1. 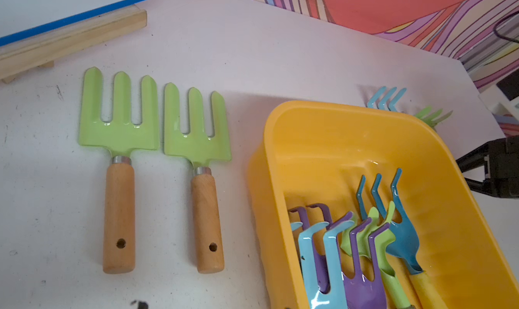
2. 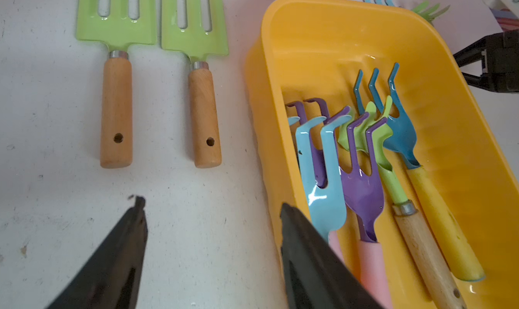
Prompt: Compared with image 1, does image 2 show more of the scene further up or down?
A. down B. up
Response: A

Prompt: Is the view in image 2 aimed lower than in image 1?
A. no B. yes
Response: B

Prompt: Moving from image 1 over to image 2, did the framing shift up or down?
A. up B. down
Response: B

